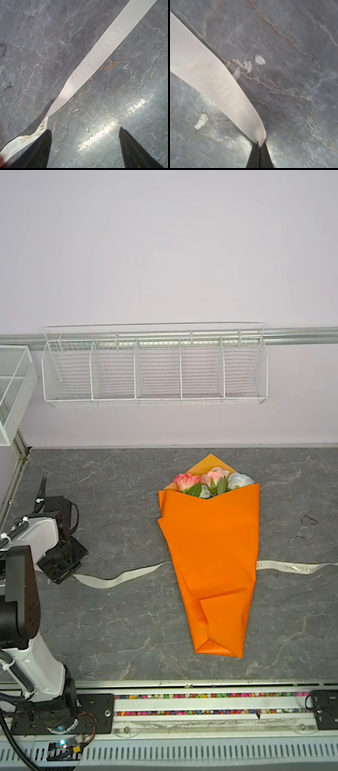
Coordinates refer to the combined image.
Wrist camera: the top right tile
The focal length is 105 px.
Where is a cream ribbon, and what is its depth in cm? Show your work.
Position in the image: (196, 67)
Endpoints: (179, 77), (208, 48)
Apparent size = √((208 - 179)² + (77 - 48)²) = 41 px
Physical size ≈ 3.1 cm
Depth = focal length × physical size / apparent size = 105 × 3.1 / 41 = 7.9 cm
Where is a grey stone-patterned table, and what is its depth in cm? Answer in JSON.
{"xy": [331, 96], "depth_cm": 8.4}
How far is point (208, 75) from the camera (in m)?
0.078
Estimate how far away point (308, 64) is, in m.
0.076
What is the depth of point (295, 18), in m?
0.067
